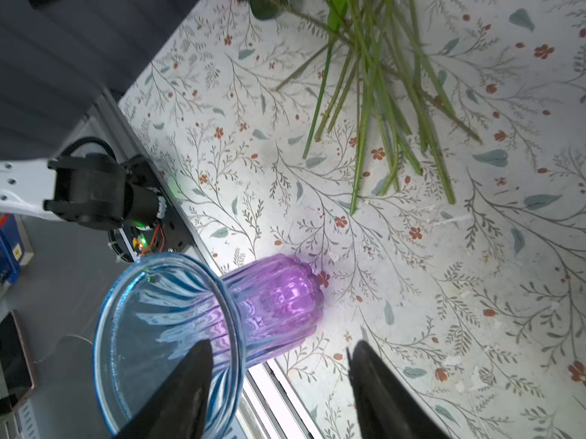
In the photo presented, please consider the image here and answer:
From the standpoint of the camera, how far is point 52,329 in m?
0.457

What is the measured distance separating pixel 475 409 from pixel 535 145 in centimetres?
26.9

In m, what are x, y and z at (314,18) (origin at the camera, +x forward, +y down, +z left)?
(0.379, -0.295, -0.032)

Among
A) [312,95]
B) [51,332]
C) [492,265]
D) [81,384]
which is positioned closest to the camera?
[492,265]

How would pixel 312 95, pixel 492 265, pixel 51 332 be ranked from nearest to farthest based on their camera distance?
pixel 492 265 < pixel 312 95 < pixel 51 332

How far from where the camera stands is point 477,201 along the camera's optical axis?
11.32 inches

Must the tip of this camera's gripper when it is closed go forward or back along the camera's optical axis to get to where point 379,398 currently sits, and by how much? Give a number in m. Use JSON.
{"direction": "back", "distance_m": 0.025}

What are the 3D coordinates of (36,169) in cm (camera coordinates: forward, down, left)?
(27.2, -5.5, 30.0)

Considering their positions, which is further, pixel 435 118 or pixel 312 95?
pixel 312 95

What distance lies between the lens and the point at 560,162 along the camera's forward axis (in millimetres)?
270

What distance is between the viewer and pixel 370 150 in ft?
1.081

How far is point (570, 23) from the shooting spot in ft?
0.930

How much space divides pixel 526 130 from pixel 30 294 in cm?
86.3

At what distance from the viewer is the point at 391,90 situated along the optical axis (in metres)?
0.332

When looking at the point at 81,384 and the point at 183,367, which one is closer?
the point at 183,367

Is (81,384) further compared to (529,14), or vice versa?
(81,384)

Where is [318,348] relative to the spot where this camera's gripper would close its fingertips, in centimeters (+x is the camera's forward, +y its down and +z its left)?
(22.1, 10.3, -3.7)

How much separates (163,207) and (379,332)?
14.44 inches

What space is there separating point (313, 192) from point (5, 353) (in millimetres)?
686

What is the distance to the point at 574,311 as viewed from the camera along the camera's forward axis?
0.253m

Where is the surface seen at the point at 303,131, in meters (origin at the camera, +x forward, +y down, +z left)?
(0.361, -0.122, -0.014)

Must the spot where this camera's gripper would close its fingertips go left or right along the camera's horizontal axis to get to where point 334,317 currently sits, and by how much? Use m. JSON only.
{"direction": "right", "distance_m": 0.057}

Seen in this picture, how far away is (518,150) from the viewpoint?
28.2 cm

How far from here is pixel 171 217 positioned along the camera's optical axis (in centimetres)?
40.4

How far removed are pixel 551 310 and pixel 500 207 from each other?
0.336 ft

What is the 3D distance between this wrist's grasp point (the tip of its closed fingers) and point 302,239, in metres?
0.247

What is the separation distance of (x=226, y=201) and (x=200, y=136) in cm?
12.5
